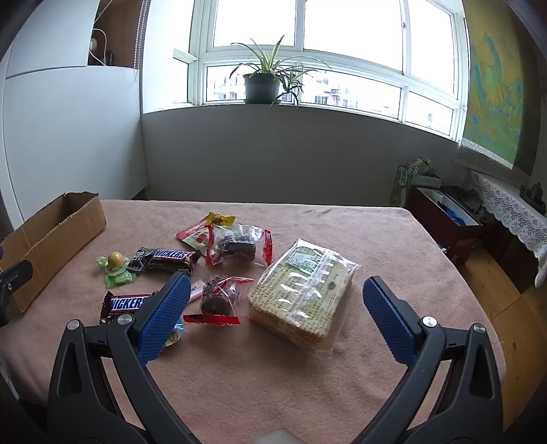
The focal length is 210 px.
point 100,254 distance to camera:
23.9 centimetres
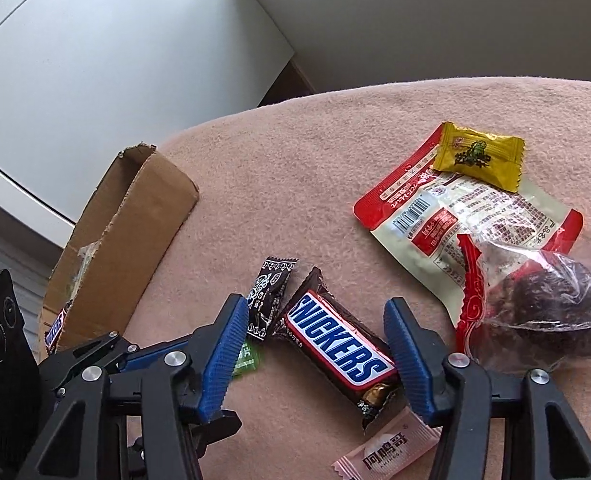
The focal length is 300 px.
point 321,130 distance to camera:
21.0 centimetres
